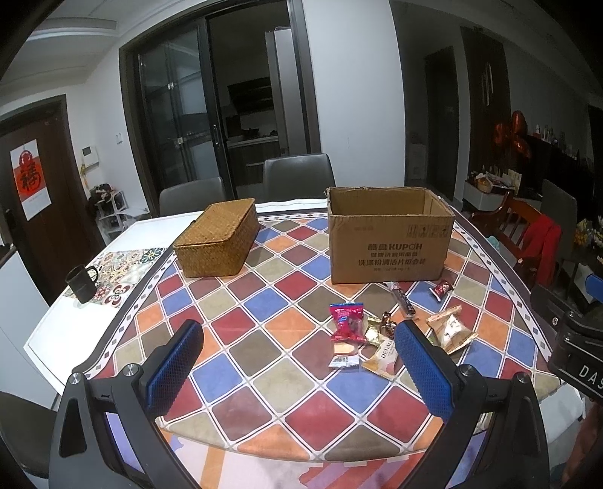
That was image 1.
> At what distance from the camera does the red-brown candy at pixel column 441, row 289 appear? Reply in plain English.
Seen from the camera, the red-brown candy at pixel column 441, row 289 lies at a depth of 378mm.
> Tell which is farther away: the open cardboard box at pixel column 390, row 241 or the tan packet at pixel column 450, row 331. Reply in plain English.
Between the open cardboard box at pixel column 390, row 241 and the tan packet at pixel column 450, row 331, the more distant from the lens is the open cardboard box.
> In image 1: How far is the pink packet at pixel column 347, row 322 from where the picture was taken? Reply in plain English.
The estimated depth of the pink packet at pixel column 347, row 322 from the camera is 339mm.
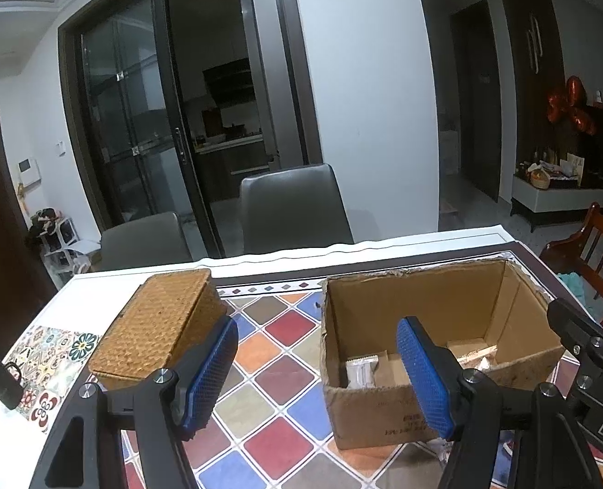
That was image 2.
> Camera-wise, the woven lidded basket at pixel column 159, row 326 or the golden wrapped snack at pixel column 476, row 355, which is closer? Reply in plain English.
Of the woven lidded basket at pixel column 159, row 326 and the golden wrapped snack at pixel column 476, row 355, nearest the camera position is the golden wrapped snack.
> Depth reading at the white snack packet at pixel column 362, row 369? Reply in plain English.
The camera sees the white snack packet at pixel column 362, row 369 at a depth of 324mm.
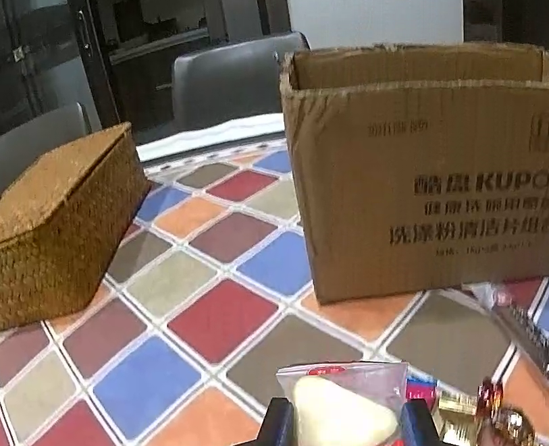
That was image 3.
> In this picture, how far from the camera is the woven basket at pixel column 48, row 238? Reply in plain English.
The range from the camera to the woven basket at pixel column 48, row 238 is 319mm.
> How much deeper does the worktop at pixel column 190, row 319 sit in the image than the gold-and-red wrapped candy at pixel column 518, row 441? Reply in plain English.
Seen from the camera, the worktop at pixel column 190, row 319 lies further off than the gold-and-red wrapped candy at pixel column 518, row 441 by about 151mm.
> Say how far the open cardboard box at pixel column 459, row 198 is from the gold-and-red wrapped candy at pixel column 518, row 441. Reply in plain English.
Taking depth into account, the open cardboard box at pixel column 459, row 198 and the gold-and-red wrapped candy at pixel column 518, row 441 are 143mm apart.
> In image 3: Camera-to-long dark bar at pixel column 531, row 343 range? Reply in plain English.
The camera sees the long dark bar at pixel column 531, row 343 at a depth of 202mm.
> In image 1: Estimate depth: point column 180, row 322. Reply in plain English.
Along the camera's viewing axis, point column 180, row 322 is 408mm out.
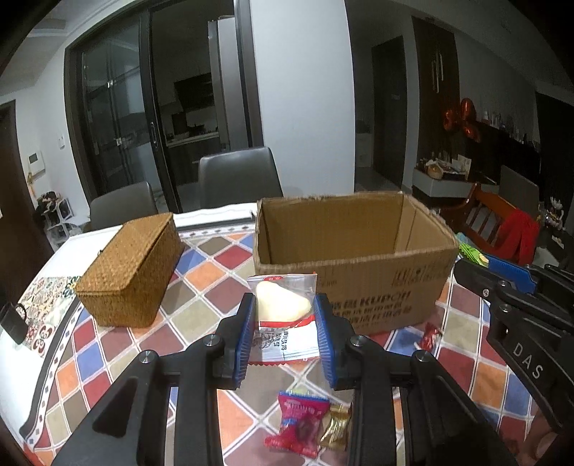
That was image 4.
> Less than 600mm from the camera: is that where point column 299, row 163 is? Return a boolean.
false
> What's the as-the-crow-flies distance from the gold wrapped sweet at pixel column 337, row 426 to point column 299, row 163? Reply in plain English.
Straight-line distance, the gold wrapped sweet at pixel column 337, row 426 to point column 299, row 163: 1384mm.
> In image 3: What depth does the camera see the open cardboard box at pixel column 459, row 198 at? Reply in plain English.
From where the picture was taken, the open cardboard box at pixel column 459, row 198 is about 231mm away.
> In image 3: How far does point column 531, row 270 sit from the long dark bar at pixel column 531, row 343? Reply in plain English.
The segment joining the long dark bar at pixel column 531, row 343 and point column 531, row 270 has a length of 76mm.
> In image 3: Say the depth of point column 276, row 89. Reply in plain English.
The distance between the lens and point column 276, row 89 is 1055mm.
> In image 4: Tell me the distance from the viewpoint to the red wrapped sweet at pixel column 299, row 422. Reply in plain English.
The red wrapped sweet at pixel column 299, row 422 lies at roughly 171mm from the camera.
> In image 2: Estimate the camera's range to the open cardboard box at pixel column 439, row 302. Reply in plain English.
As far as I can tell, the open cardboard box at pixel column 439, row 302 is 313mm from the camera.
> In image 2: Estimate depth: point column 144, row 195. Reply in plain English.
Relative to the camera, point column 144, row 195 sits at a depth of 1614mm.
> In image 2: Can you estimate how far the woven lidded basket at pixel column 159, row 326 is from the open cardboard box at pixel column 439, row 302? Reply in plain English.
Measured in 3D, the distance from the open cardboard box at pixel column 439, row 302 to the woven lidded basket at pixel column 159, row 326 is 397mm.
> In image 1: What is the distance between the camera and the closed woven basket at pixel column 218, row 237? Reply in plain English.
From where the picture was taken, the closed woven basket at pixel column 218, row 237 is about 488mm away.
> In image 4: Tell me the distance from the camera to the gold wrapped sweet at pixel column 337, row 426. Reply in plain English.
The gold wrapped sweet at pixel column 337, row 426 appears at a camera distance of 174mm.
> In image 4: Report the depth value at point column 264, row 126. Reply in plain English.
The z-distance from the camera to point column 264, row 126 is 1203mm.
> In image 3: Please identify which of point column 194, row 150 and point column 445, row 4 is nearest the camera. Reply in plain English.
Looking at point column 194, row 150 and point column 445, row 4, the camera sits closer to point column 194, row 150.
